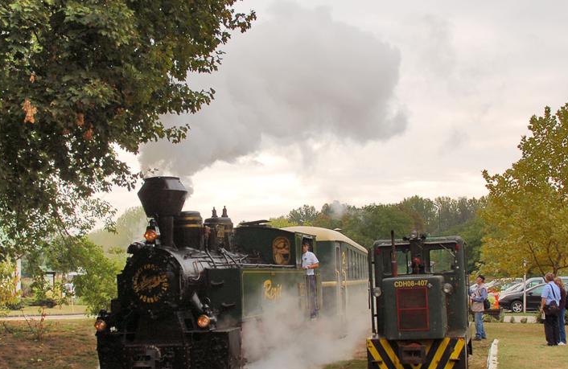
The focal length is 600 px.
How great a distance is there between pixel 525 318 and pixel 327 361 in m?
11.3

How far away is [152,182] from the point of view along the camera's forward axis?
907 cm

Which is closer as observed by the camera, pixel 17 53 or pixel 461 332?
pixel 17 53

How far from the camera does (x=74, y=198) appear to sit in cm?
1199

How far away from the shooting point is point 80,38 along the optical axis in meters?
8.31

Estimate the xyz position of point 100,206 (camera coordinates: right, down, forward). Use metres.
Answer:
(-4.07, 0.48, 13.25)

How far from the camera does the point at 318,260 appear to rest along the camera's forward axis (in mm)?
13823

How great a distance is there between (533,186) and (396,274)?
10067mm

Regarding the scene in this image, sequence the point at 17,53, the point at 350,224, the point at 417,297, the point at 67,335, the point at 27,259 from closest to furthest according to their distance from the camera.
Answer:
the point at 17,53 < the point at 417,297 < the point at 27,259 < the point at 67,335 < the point at 350,224

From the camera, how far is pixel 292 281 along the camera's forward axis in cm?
1161

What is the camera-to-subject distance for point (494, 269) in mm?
18470

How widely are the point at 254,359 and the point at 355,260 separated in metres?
8.70

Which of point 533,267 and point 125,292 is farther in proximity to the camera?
point 533,267

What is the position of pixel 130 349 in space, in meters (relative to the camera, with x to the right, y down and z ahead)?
(-2.15, 2.31, 8.29)

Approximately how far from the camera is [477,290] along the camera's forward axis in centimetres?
1494

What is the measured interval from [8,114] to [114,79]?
1878 millimetres

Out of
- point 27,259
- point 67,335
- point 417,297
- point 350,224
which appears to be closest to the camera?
point 417,297

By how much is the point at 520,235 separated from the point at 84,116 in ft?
44.6

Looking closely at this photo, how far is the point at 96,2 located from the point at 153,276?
149 inches

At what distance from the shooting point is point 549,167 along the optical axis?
18062 mm

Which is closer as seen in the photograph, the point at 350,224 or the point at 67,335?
the point at 67,335

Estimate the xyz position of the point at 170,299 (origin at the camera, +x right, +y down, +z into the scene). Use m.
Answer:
(-1.62, 1.63, 8.44)

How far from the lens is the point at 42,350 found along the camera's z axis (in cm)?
1383
